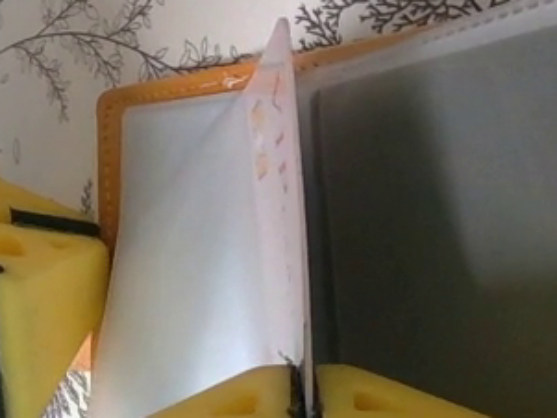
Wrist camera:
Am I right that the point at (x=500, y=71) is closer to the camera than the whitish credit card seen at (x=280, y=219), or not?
yes
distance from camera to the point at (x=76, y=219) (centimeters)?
Somewhere near 16.7 centimeters.
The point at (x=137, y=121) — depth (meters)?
Close to 0.161 meters.
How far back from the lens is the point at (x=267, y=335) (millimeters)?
Looks like 130 millimeters.
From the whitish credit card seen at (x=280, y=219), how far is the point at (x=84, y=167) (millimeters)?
It comes to 75 millimeters.
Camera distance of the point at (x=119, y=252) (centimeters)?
Roughly 16.2 centimeters from the viewpoint.
